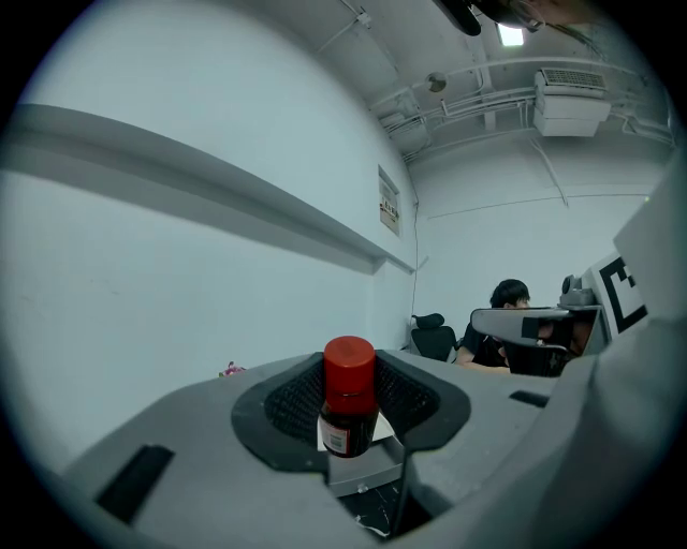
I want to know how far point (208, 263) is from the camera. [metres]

0.455 metres from the camera.

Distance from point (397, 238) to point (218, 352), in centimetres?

approx 141.1 centimetres

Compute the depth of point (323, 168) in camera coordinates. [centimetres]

The camera is 68.8 centimetres from point (323, 168).

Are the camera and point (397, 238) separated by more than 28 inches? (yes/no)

yes

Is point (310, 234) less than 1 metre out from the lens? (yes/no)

yes

